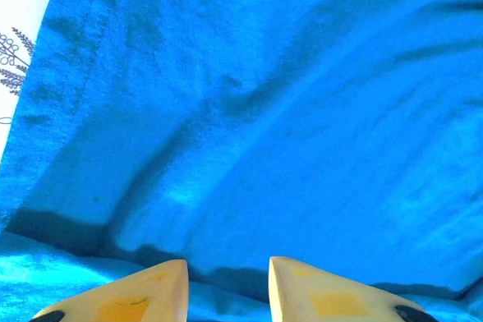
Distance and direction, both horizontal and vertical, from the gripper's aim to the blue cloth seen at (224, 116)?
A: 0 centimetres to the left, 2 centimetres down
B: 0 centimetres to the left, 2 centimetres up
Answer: B
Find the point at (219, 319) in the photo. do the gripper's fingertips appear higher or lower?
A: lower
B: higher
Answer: B
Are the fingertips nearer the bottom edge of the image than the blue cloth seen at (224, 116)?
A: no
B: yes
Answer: B
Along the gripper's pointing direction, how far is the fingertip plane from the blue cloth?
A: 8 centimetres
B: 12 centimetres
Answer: A
